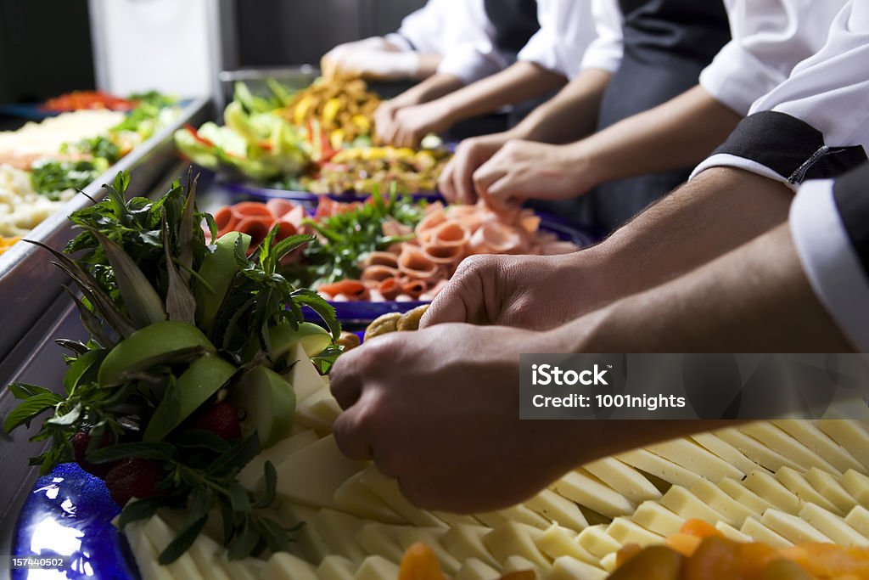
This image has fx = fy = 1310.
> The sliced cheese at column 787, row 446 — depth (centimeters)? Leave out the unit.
80.9
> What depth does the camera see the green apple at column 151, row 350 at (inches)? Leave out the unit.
28.6
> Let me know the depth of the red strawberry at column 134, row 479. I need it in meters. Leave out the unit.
0.722
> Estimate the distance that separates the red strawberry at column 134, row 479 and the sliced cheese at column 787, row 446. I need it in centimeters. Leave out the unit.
39.3
